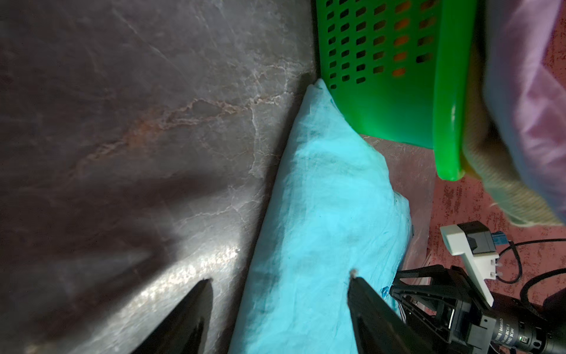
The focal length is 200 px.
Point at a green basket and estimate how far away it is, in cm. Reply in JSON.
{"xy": [396, 46], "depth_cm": 11.1}
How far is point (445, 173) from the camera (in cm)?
11.5
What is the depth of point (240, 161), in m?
0.13
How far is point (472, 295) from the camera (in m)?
0.26
